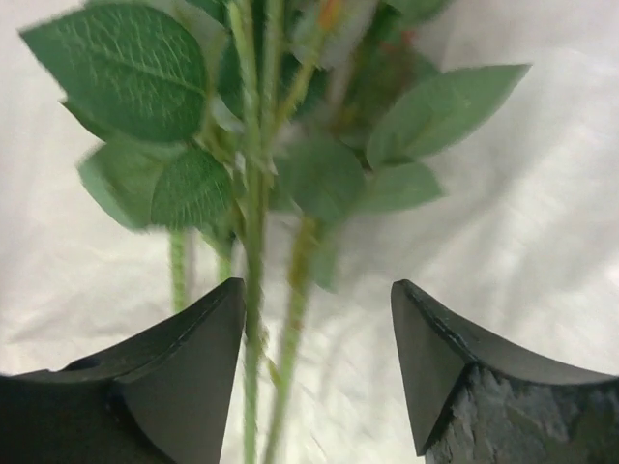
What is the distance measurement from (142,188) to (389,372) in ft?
0.427

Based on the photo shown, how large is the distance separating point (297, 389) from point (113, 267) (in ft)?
0.371

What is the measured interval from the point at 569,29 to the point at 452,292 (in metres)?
0.110

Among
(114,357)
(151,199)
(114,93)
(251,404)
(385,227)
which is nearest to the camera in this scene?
(114,357)

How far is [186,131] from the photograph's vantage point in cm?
12.3

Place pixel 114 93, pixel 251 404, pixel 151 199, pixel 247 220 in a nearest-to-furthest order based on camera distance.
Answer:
pixel 114 93, pixel 151 199, pixel 247 220, pixel 251 404

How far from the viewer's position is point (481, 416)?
6.7cm

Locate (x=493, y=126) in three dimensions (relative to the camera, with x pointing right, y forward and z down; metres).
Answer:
(0.073, 0.164, -0.042)

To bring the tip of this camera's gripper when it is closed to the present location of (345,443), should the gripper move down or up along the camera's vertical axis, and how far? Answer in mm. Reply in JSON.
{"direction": "down", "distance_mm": 81}

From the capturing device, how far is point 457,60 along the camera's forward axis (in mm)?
165

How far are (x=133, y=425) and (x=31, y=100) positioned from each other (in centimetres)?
21.7

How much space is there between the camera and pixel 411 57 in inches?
6.55

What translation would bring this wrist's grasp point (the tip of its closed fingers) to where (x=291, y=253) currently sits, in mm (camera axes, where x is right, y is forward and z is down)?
(-11, 39, -10)

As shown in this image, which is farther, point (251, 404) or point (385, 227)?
point (251, 404)

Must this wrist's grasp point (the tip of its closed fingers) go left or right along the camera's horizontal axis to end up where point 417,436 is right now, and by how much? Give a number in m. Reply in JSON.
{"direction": "right", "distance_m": 0.026}

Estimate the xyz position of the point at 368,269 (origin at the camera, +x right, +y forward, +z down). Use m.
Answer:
(0.026, 0.184, 0.016)

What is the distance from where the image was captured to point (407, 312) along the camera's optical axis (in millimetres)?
125

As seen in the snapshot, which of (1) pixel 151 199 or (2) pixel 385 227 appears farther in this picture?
(2) pixel 385 227

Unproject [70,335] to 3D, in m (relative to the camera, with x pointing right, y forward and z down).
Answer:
(-0.127, 0.223, 0.055)

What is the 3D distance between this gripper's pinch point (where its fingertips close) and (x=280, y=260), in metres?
0.046

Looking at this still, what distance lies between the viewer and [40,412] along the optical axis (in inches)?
1.87

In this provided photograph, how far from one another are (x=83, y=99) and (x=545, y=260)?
169 millimetres

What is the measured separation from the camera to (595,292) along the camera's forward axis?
161mm

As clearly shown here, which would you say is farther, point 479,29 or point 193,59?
point 479,29

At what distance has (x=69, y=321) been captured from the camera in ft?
0.736

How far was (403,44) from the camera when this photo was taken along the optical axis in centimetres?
16.6

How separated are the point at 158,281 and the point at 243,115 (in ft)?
0.361
